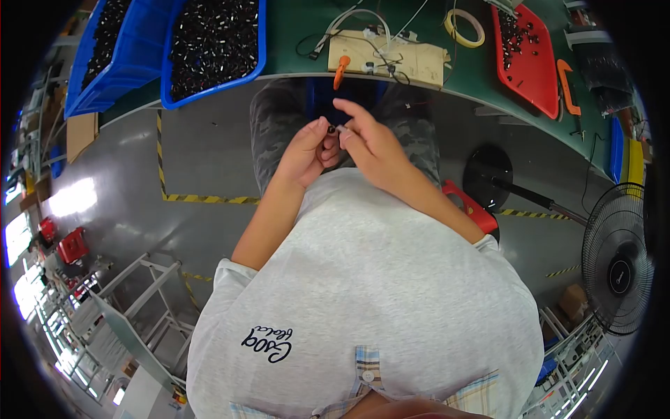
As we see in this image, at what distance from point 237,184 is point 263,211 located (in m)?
0.908

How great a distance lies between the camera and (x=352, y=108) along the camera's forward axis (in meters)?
0.277

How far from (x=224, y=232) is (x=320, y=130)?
1.155 metres

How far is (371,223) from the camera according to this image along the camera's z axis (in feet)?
1.046

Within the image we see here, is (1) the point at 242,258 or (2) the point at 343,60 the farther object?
(1) the point at 242,258

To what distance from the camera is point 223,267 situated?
14.06 inches

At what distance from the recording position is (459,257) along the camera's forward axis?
9.87 inches

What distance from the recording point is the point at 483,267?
22.4cm

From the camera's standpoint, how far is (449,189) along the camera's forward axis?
3.073 ft

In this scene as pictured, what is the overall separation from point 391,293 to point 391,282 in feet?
0.053

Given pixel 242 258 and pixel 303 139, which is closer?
pixel 303 139

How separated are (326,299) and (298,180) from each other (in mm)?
205

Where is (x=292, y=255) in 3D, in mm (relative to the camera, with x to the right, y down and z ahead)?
(-66, 69, 334)

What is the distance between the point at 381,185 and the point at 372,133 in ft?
0.242

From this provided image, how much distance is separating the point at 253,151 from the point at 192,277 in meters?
1.412

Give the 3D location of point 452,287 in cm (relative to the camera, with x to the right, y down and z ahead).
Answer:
(14.2, 9.1, 21.6)

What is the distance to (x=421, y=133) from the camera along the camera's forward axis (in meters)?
0.483

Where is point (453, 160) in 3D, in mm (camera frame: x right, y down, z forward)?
(699, -298, 1083)

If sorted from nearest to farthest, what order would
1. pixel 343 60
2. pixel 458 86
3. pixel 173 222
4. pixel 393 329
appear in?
pixel 393 329
pixel 343 60
pixel 458 86
pixel 173 222

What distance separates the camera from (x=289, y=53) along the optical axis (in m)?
0.295

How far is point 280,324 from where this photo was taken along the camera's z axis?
0.689 ft

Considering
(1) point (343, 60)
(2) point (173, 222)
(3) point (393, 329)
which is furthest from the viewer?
(2) point (173, 222)
